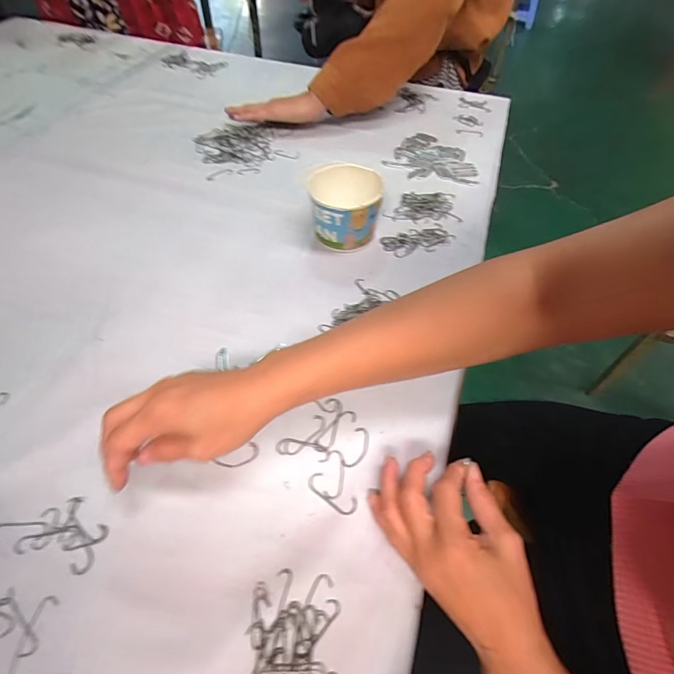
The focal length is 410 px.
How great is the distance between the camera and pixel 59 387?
398 mm

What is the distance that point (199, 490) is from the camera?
34.1 cm

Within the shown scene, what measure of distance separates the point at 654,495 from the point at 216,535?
1.092 ft

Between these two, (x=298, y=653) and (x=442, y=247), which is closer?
(x=298, y=653)

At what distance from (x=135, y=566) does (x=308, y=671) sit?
0.481ft

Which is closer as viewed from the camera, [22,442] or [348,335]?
[348,335]

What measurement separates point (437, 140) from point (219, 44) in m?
1.305

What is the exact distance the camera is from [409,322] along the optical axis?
29.2 cm

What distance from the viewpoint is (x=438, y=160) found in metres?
0.659

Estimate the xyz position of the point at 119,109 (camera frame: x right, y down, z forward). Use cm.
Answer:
(-40.2, -41.9, 75.3)

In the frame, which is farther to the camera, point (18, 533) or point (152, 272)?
point (152, 272)

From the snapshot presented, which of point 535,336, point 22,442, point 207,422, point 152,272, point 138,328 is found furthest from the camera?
point 152,272

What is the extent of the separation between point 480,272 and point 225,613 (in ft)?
1.001

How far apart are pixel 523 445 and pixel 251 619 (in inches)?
14.88

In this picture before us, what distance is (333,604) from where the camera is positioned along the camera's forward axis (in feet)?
0.959

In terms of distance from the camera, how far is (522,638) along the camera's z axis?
253 mm

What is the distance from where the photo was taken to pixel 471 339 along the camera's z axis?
0.293 metres

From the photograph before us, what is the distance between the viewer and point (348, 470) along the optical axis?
1.166 ft

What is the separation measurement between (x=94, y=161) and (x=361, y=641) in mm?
723

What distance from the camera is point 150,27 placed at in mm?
994

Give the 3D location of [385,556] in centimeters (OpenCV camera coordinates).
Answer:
(3.7, 16.7, 31.1)

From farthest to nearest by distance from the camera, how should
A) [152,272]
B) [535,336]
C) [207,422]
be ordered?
[152,272]
[535,336]
[207,422]

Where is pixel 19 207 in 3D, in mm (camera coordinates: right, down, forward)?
(-439, -179, 565)
